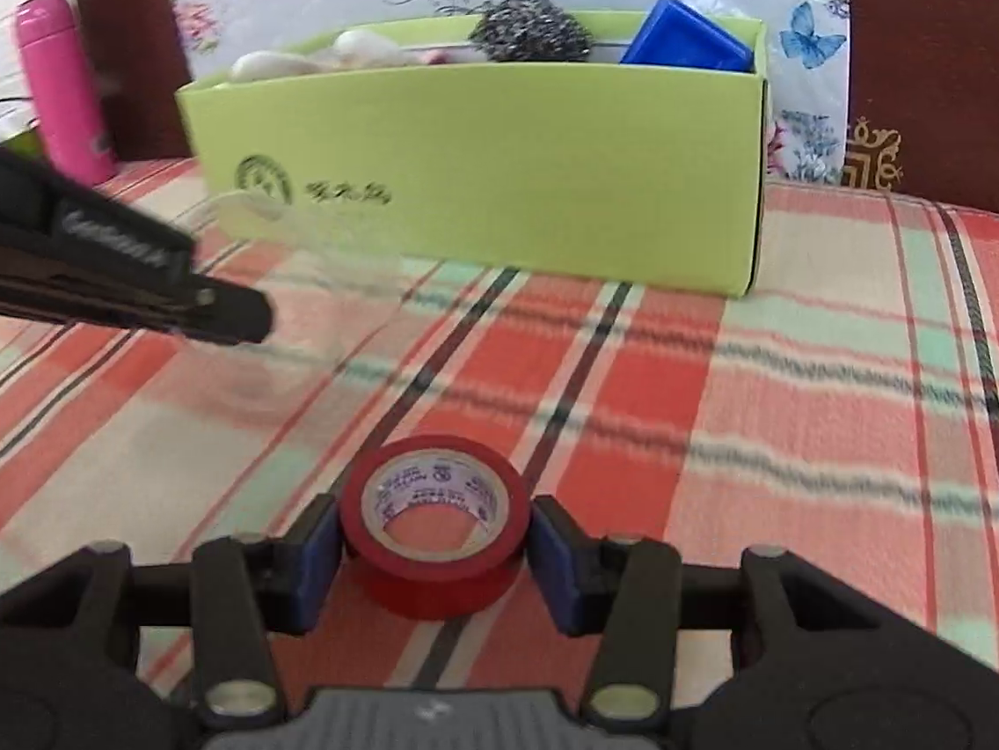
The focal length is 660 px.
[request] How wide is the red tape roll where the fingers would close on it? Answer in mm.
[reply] 34
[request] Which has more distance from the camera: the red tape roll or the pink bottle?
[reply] pink bottle
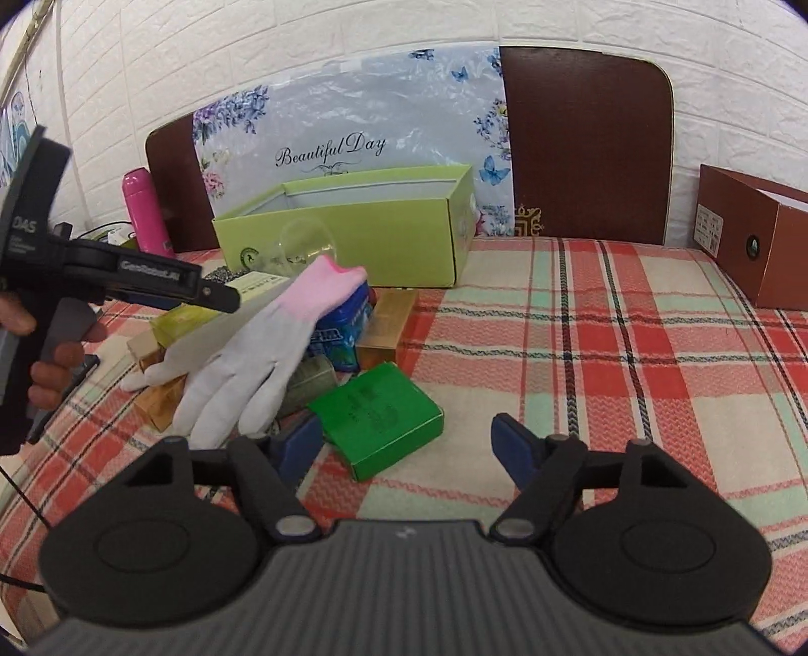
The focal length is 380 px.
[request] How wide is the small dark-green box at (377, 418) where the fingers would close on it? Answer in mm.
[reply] 62
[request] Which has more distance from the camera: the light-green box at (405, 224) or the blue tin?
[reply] light-green box
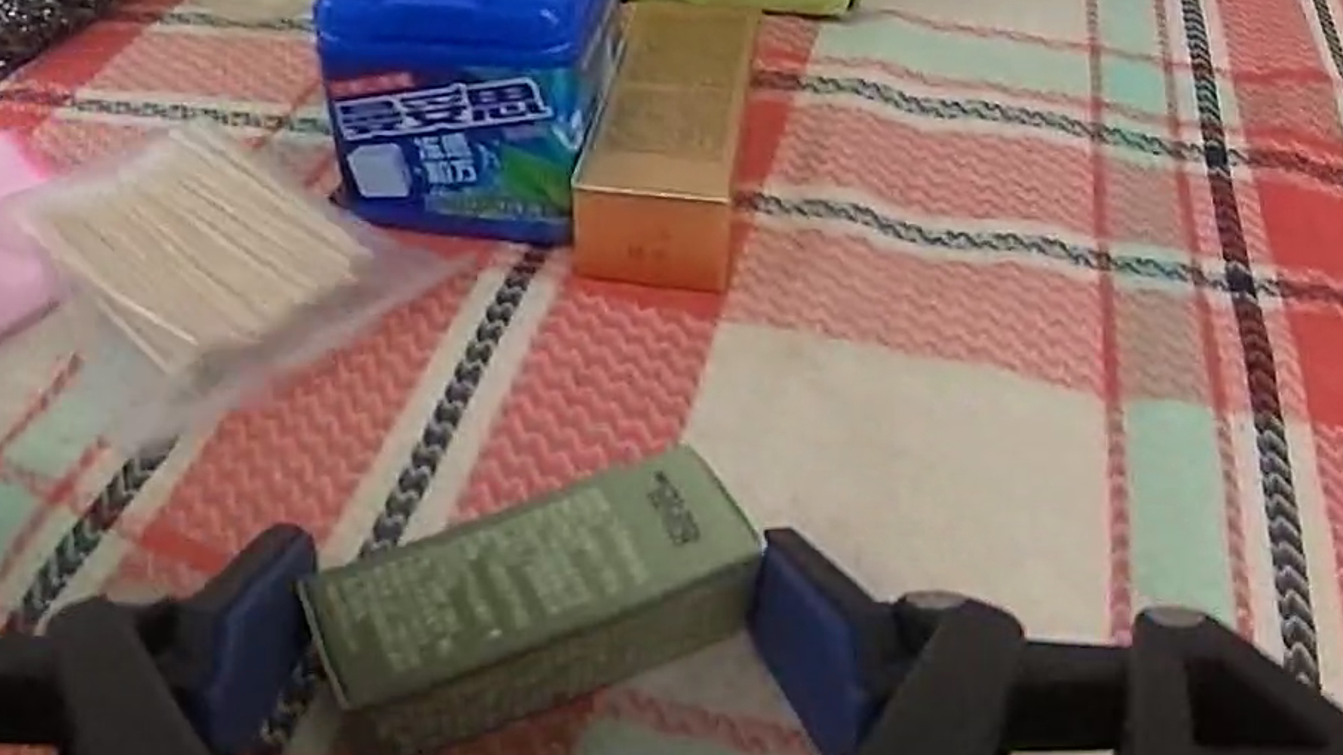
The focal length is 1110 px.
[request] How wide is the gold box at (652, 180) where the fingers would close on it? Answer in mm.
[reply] 29
